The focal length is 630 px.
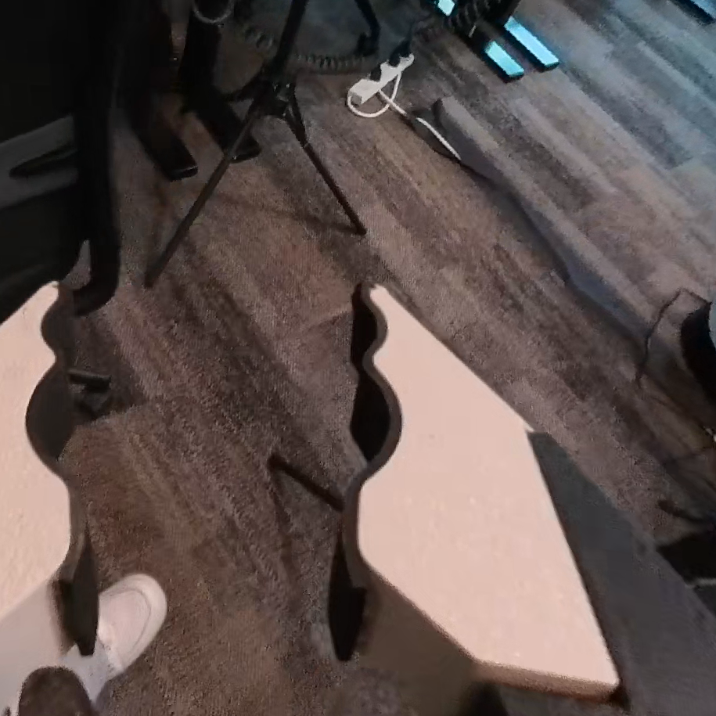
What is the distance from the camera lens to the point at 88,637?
7.6cm

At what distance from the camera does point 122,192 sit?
137.6cm

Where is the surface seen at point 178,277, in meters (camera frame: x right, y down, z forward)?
(-0.411, -0.176, 1.329)

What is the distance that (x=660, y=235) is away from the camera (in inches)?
79.88

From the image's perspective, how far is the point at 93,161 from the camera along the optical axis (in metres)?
0.571

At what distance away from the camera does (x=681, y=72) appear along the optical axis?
2.585 m

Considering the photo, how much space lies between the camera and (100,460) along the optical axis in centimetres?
107.1

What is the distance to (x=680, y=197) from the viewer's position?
2160mm

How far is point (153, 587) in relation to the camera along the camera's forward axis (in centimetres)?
98.3

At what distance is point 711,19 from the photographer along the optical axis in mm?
2868
